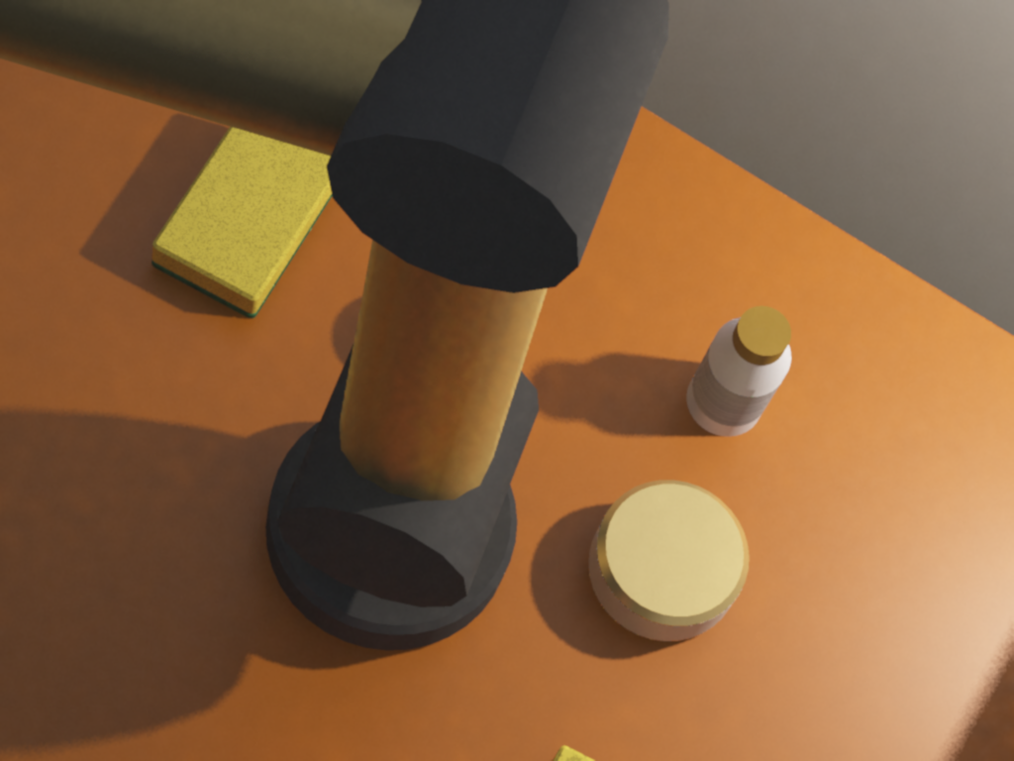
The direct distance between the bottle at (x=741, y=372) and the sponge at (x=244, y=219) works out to 0.29 metres.
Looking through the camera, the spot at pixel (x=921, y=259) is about 1.99 metres away.
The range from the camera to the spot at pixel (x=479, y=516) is 1.34 metres.
